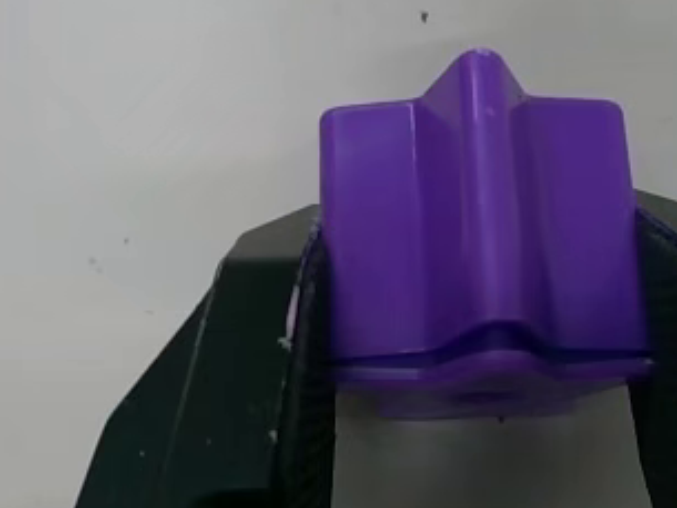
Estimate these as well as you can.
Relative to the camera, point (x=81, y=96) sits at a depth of 12.0 centimetres.
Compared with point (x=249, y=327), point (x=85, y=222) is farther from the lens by 4.4 centimetres.
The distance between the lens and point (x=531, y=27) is 12.0 centimetres.
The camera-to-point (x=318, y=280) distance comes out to 7.9 centimetres.
